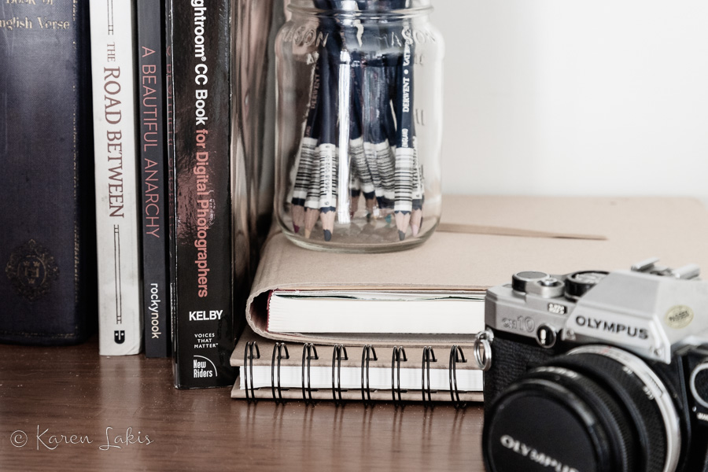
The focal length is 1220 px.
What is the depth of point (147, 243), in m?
0.599
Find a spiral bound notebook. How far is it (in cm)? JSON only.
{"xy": [353, 373], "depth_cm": 55.3}
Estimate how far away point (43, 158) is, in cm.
59.0
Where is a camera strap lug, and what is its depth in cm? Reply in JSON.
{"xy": [483, 349], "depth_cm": 51.3}
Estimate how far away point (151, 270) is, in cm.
60.2
